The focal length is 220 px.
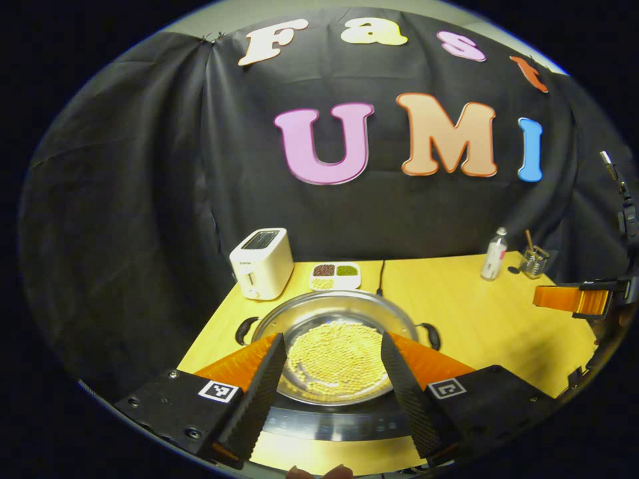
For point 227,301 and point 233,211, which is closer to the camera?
point 227,301

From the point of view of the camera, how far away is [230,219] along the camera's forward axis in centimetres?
72.4

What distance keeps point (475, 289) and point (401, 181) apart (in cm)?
42.7

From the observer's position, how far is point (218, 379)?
7.3 centimetres

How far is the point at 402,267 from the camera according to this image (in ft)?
2.16

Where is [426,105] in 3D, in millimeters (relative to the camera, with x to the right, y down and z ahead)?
(296, -438, 433)

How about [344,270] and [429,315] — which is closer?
[429,315]

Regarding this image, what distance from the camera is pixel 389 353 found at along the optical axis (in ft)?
0.38

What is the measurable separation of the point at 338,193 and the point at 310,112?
0.973 feet

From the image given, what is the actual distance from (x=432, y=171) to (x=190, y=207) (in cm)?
79.5

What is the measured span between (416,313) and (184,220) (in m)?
0.77

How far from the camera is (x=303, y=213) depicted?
2.231ft

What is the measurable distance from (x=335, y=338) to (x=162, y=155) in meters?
0.76

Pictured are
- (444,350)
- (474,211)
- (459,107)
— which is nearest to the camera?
(444,350)

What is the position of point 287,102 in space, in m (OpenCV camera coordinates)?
(-0.105, -0.473, 0.518)

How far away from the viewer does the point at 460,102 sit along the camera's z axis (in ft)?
1.32

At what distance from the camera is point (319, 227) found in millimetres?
697

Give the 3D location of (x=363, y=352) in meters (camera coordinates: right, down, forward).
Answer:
(0.077, 0.230, 0.327)

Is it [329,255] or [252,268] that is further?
[329,255]

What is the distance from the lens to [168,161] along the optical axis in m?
0.52

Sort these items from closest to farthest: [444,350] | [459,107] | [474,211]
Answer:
[444,350] < [459,107] < [474,211]

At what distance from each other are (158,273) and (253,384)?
650 mm

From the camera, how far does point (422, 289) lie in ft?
1.75
